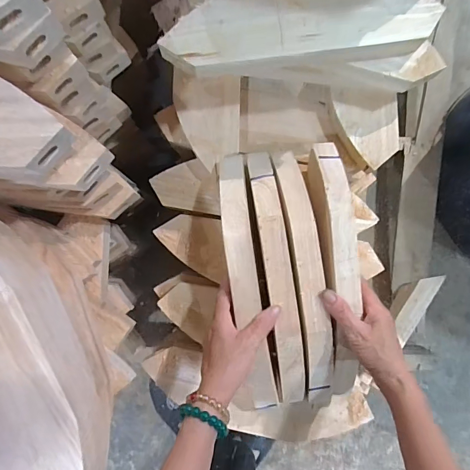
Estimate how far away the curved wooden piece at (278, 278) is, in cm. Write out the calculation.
Edge pixels: (259, 153), (297, 402)
Physical size ≈ 32.0 cm
Size in the image = √((297 - 259)² + (402 - 153)²) = 252 px
Focal length ≈ 380 px
Depth = focal length · physical size / size in the image = 380 · 32.0 / 252 = 48.3 cm
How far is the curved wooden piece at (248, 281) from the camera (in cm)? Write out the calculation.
Edge pixels: (227, 156), (263, 408)
Physical size ≈ 32.7 cm
Size in the image = √((263 - 227)² + (408 - 156)²) = 255 px
Depth = focal length · physical size / size in the image = 380 · 32.7 / 255 = 48.7 cm
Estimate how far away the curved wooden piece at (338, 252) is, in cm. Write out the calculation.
Edge pixels: (323, 142), (354, 383)
Physical size ≈ 31.6 cm
Size in the image = √((354 - 323)² + (383 - 142)²) = 243 px
Depth = focal length · physical size / size in the image = 380 · 31.6 / 243 = 49.4 cm
